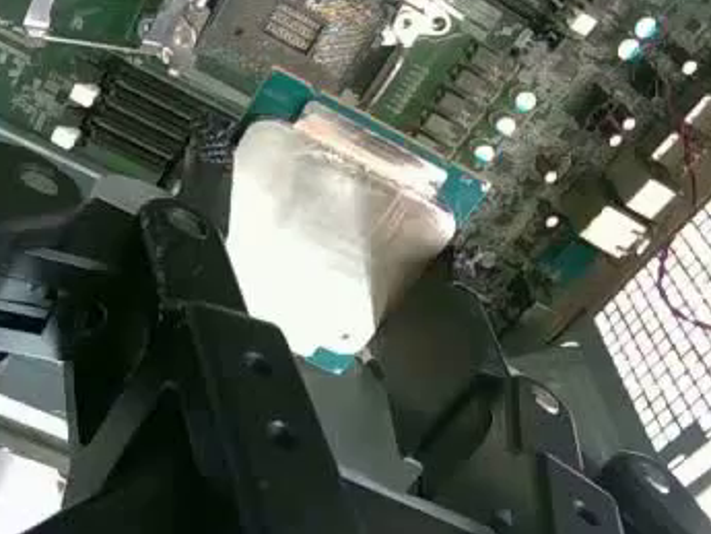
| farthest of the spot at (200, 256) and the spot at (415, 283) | spot at (415, 283) |
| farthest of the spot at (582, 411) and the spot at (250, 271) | spot at (582, 411) |
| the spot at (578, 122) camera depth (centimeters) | 34.1 |
